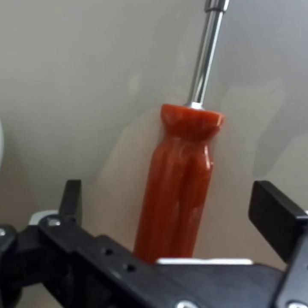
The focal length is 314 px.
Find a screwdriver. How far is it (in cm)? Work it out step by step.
Location: (178, 184)
Edges: (163, 126), (214, 136)
Apparent size = √((214 − 163)² + (136 − 126)²) = 52 px
Physical size ≈ 2.3 cm
Depth = focal length × physical size ÷ apparent size = 314 × 2.3 ÷ 52 = 13.9 cm
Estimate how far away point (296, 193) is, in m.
0.182
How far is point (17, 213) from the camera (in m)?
0.173
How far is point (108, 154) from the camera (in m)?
0.167
